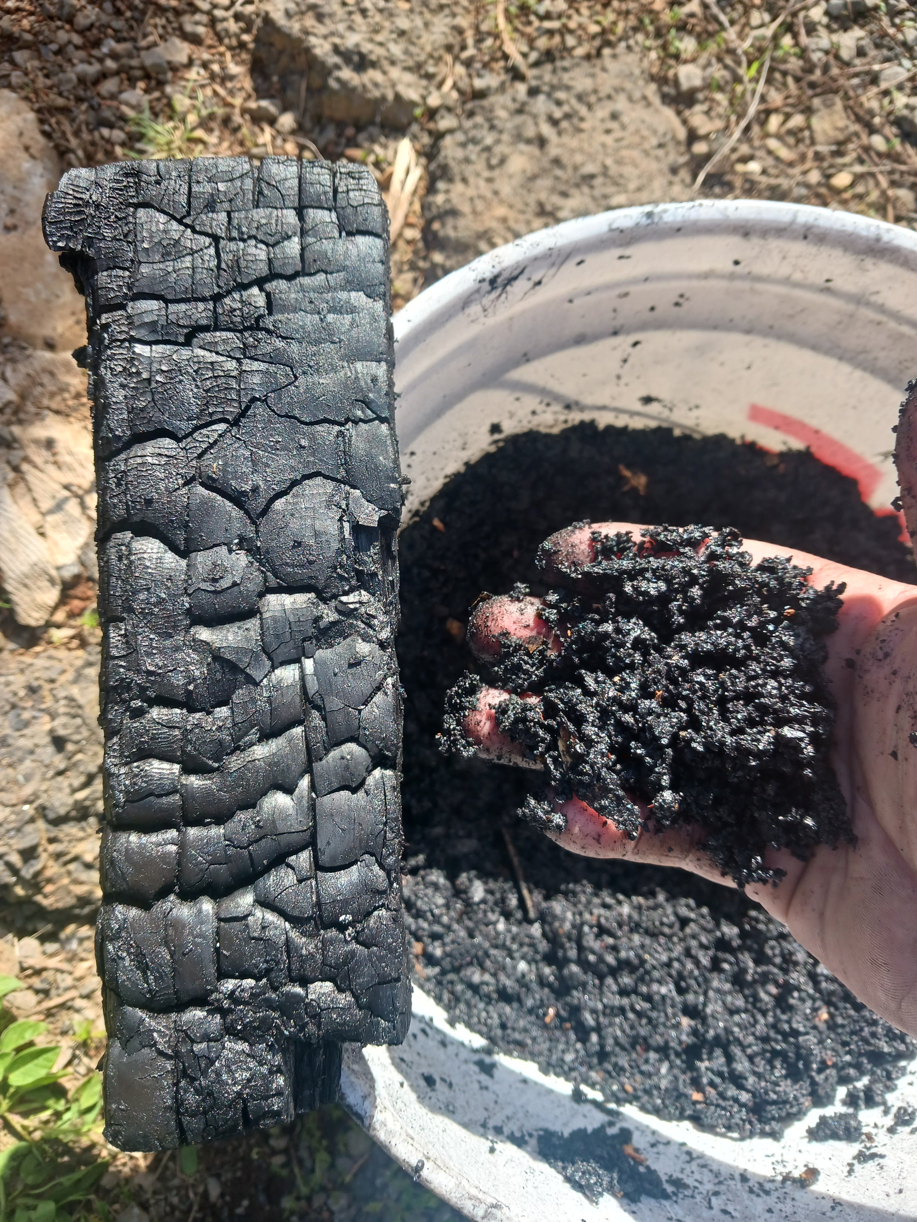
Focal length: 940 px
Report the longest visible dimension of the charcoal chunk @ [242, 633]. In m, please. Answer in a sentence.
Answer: The physical length of the charcoal chunk @ [242, 633] comes to roughly 0.229 m.
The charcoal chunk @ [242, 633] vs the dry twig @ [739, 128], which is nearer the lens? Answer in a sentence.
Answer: Looking at the charcoal chunk @ [242, 633] and the dry twig @ [739, 128], the camera sits closer to the charcoal chunk.
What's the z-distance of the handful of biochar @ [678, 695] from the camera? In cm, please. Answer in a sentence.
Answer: The handful of biochar @ [678, 695] sits 25.1 cm from the camera.
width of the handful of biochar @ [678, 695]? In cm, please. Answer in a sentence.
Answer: The physical width of the handful of biochar @ [678, 695] comes out to 8.2 cm.
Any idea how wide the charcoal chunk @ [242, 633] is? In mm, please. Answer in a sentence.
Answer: The charcoal chunk @ [242, 633] is approximately 68 mm in width.
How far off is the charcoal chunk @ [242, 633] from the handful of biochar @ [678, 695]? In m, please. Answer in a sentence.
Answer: A straight line from the handful of biochar @ [678, 695] to the charcoal chunk @ [242, 633] would be 0.114 m long.
